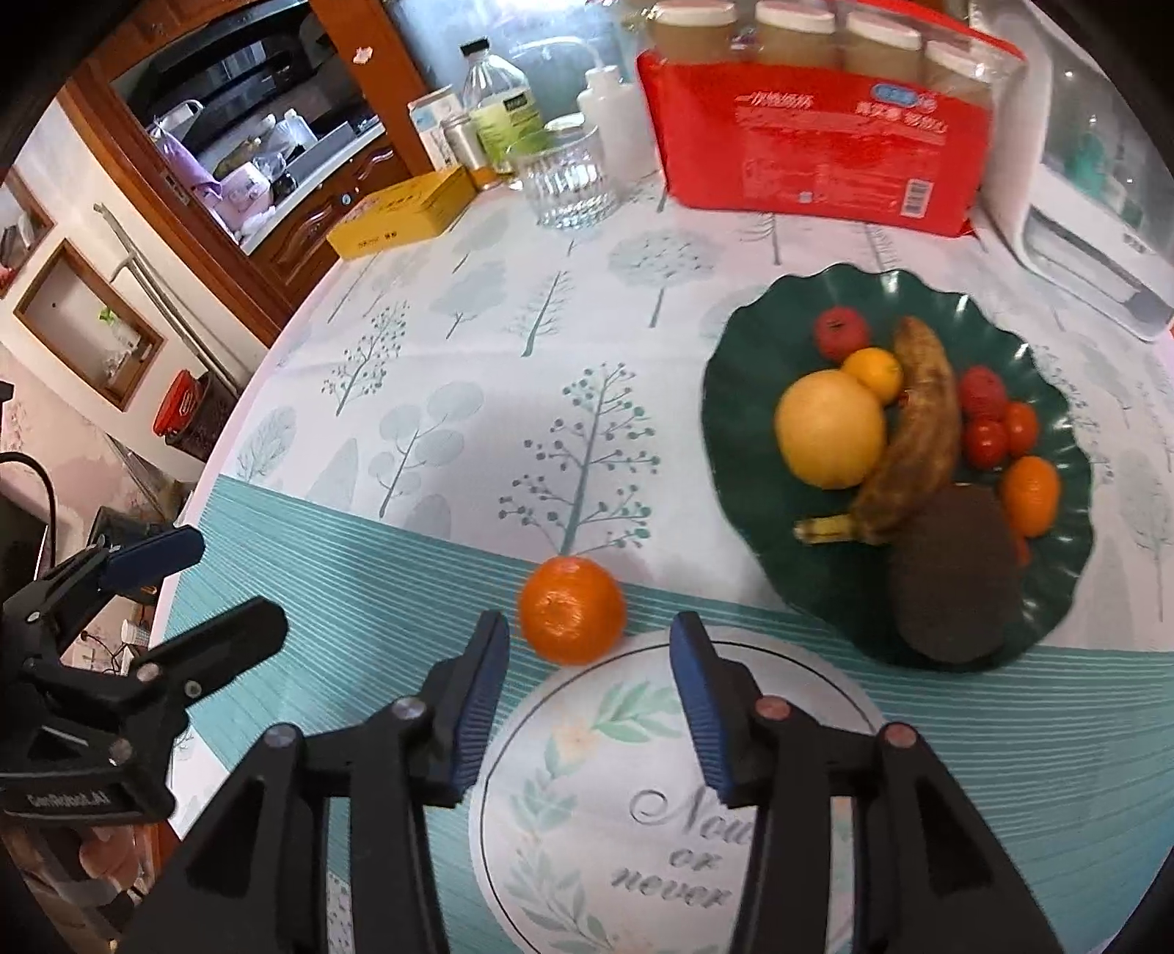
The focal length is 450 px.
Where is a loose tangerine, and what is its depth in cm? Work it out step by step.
Position in the image: (571, 610)
Edges: (532, 573), (609, 650)
Span in pixels = sqrt((609 - 532)^2 + (650 - 573)^2) = 109 px
Actual span: about 4.5 cm
Distance = focal length * actual span / span in pixels = 450 * 4.5 / 109 = 18.6 cm
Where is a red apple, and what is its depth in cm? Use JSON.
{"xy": [842, 332], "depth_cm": 19.9}
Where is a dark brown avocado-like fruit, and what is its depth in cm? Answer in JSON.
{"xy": [954, 573], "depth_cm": 11.4}
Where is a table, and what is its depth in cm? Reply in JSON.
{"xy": [456, 353], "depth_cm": 30.8}
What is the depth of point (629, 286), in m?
0.29
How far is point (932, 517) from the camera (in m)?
0.13
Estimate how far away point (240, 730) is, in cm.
22.5
